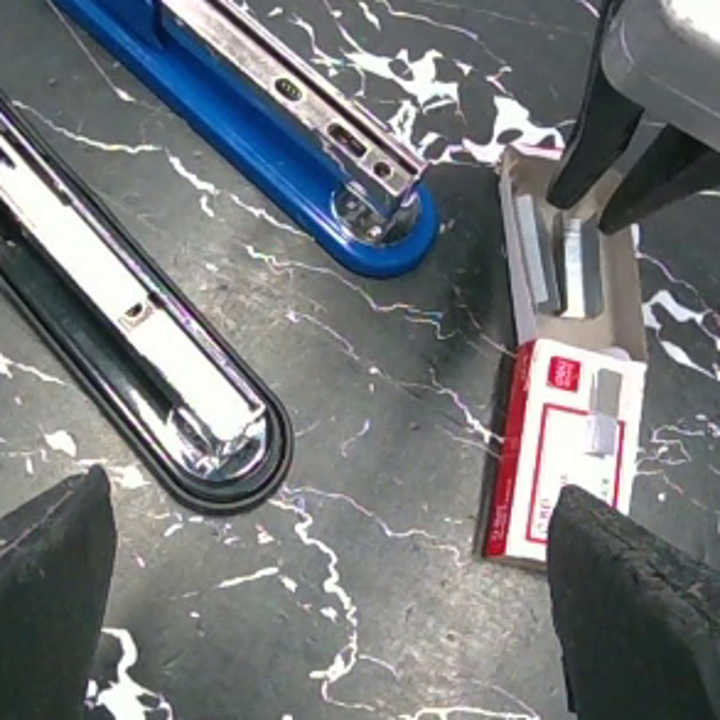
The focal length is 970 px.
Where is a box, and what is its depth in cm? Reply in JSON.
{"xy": [576, 404], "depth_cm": 29.3}
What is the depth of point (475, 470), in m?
0.299
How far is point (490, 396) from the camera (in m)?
0.306
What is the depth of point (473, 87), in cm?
33.1
